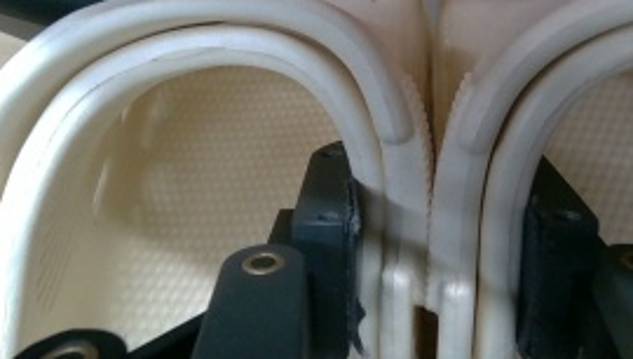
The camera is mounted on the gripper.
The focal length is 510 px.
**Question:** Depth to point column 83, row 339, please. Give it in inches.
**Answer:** 2.6 in

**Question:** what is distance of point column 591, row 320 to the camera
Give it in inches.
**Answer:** 2.8 in

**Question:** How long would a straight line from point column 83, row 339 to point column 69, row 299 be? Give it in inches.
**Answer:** 3.1 in

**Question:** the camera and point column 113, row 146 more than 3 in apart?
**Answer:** yes

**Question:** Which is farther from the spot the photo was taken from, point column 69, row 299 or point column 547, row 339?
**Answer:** point column 69, row 299

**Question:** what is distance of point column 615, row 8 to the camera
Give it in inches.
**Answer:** 2.4 in

